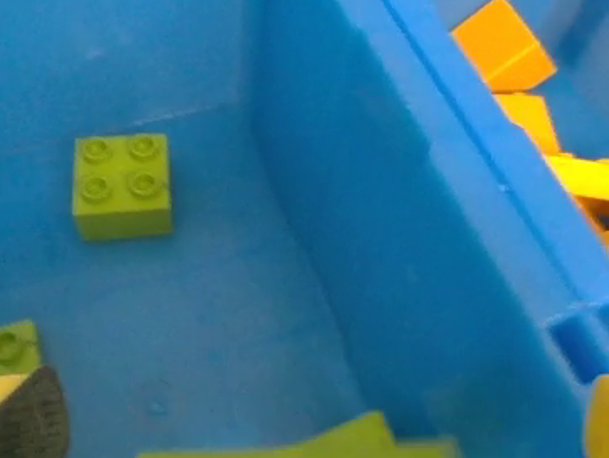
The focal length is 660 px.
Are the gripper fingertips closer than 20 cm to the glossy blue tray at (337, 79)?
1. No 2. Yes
2
